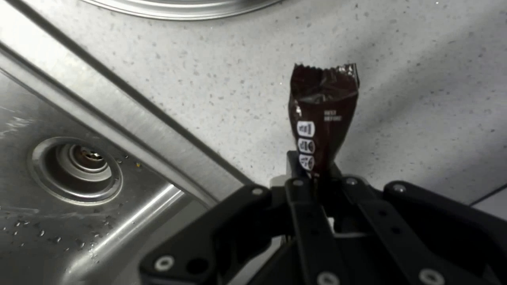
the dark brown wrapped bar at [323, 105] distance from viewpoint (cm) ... 12.5
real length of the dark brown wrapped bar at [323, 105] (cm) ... 5.0
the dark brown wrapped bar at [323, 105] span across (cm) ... 2.8
